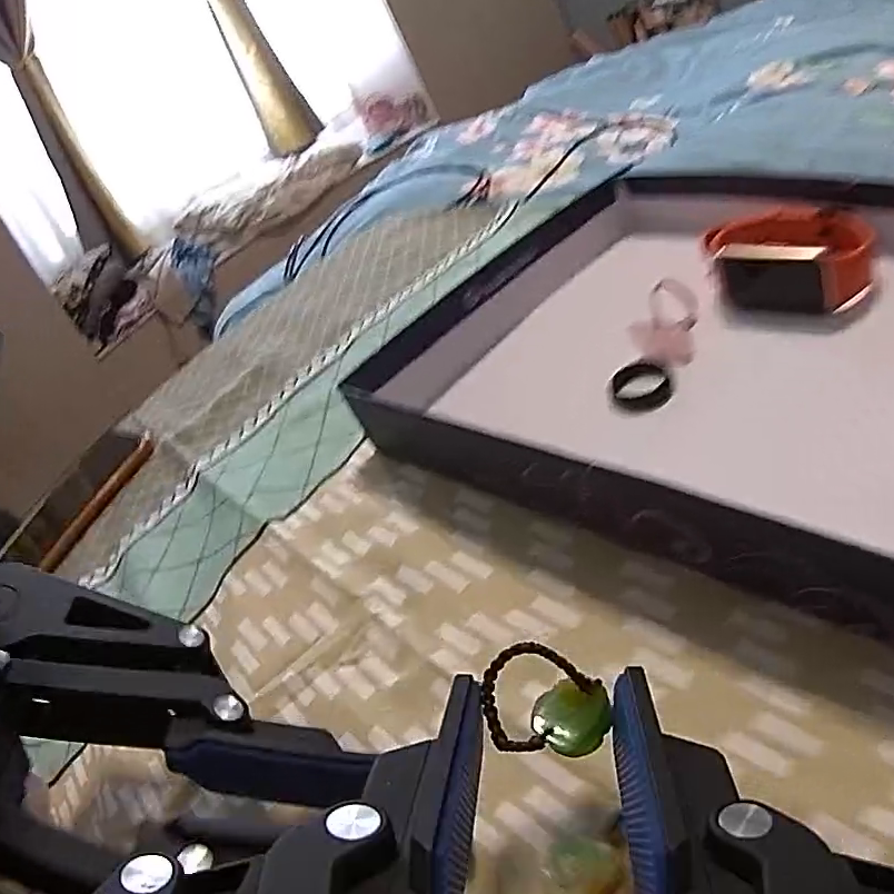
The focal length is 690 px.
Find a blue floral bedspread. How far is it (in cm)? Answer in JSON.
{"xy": [807, 81], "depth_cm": 56.2}
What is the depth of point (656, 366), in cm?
22.7
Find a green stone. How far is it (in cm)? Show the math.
Pixel: (573, 718)
Endpoints: (547, 744), (604, 687)
Size in pixels = √((604 − 547)² + (744 − 687)²) = 81 px
Actual size ≈ 1.5 cm
Distance from the camera = focal length × actual size ÷ size in pixels = 690 × 1.5 ÷ 81 = 12.8 cm
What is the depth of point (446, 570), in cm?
20.1
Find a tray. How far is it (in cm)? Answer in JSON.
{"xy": [790, 473], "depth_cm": 18.0}
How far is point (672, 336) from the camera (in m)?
0.234
